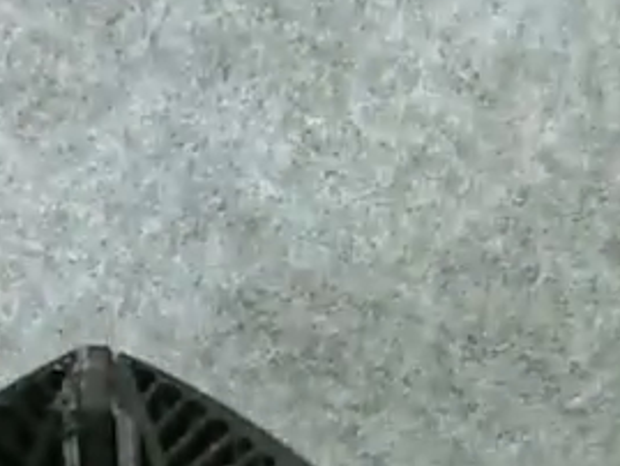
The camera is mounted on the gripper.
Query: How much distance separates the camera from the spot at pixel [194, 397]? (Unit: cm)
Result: About 11.9 centimeters.
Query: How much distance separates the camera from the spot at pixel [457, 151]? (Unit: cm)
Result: About 16.8 centimeters.
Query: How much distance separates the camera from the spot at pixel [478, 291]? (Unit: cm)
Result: About 17.0 centimeters.
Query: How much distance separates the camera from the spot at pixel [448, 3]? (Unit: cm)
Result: About 16.8 centimeters.
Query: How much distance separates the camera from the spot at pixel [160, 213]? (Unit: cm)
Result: About 16.0 centimeters.
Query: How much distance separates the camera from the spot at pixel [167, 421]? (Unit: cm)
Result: About 11.6 centimeters.
